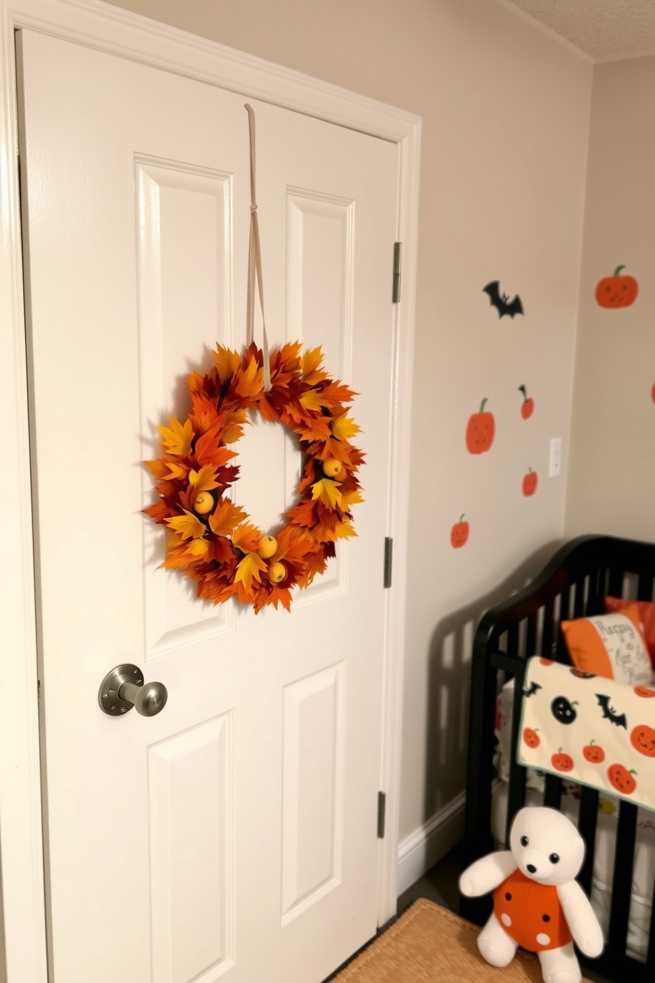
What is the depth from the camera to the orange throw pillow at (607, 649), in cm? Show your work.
Opposite edges: (631, 603), (652, 685)
Real size across the line of sight: about 23.3 cm
Size in pixels = sqrt((652 - 631)^2 + (685 - 603)^2) = 85 px
Focal length: about 850 px
Depth = focal length * real size / size in pixels = 850 * 23.3 / 85 = 233.0 cm
